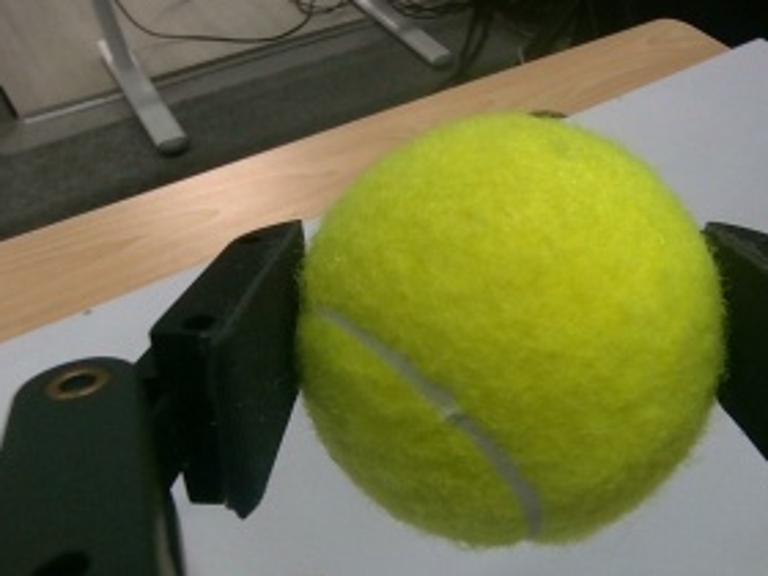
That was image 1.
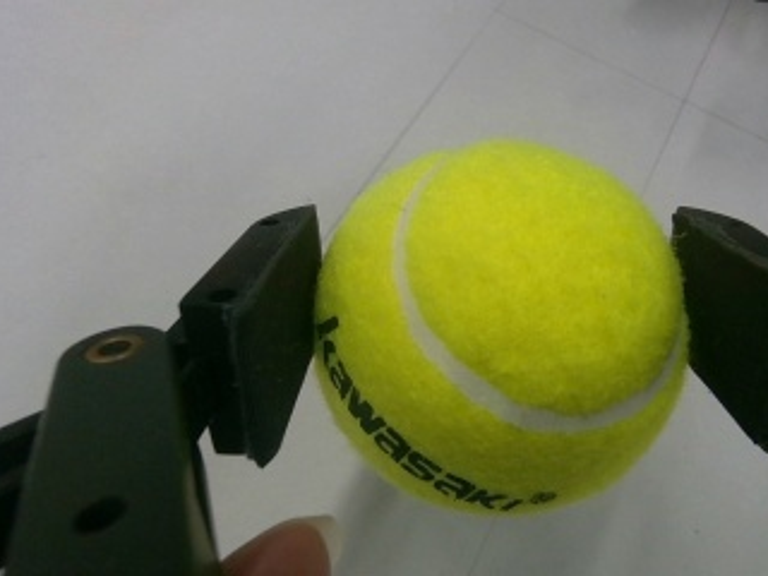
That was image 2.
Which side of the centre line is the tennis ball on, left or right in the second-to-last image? right
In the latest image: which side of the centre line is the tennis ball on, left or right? right
